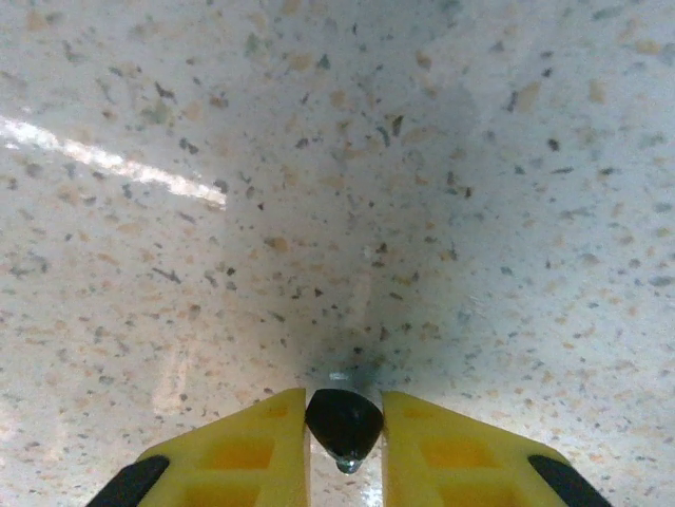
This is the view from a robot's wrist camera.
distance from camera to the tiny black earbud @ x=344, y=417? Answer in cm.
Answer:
8.3 cm
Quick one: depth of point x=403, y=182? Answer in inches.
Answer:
2.6 in
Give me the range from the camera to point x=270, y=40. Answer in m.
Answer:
0.055 m
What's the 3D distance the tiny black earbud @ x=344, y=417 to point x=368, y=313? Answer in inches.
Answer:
0.9 in
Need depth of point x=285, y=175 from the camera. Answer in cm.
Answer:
6.6 cm
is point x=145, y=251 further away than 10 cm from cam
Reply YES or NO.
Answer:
NO
